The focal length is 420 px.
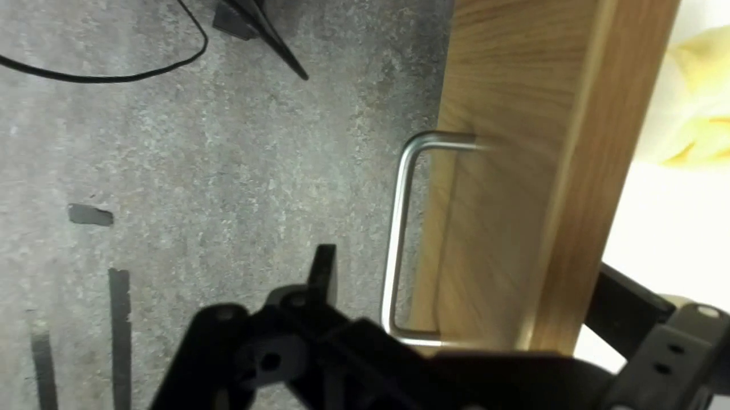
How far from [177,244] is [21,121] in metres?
0.41

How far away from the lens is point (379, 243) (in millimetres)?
1043

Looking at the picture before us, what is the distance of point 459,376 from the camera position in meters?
0.09

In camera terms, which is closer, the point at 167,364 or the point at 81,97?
the point at 81,97

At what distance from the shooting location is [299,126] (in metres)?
0.94

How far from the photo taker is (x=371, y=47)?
88.9 centimetres

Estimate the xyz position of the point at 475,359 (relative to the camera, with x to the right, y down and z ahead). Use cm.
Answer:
(2.5, 3.5, 9.5)

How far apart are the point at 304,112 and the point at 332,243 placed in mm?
324

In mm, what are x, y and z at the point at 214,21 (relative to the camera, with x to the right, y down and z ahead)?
(-292, -355, 805)

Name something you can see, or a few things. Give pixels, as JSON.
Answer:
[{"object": "metal handle", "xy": [397, 239]}]

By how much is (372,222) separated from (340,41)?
0.42 metres

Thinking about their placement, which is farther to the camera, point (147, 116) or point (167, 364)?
point (167, 364)

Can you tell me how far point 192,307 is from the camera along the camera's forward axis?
1070mm

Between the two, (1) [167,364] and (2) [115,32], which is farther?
(1) [167,364]

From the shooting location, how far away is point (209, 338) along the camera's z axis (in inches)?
3.91

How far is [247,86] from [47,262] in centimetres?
65.6

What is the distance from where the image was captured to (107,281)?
1035 millimetres

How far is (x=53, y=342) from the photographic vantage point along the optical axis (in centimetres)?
108.1
